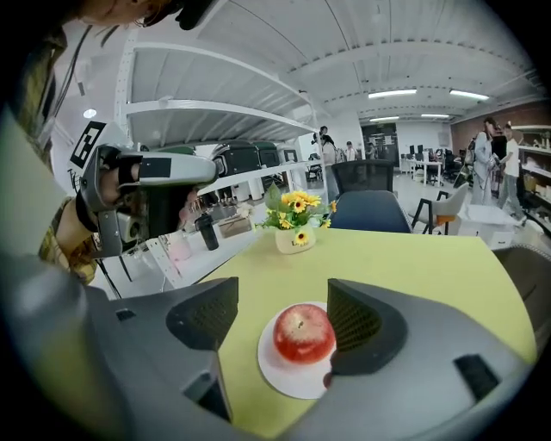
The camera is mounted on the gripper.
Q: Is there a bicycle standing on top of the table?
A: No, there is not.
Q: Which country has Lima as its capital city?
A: Peru
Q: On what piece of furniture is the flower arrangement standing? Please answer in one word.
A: Table
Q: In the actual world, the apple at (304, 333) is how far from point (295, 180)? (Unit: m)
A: My estimate is 2.171 meters.
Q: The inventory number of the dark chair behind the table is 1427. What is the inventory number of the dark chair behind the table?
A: The inventory number of the dark chair is 1427.
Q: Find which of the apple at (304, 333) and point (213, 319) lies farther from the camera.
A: The apple at (304, 333) is the farther one.
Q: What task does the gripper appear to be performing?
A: Grasping or placing an apple
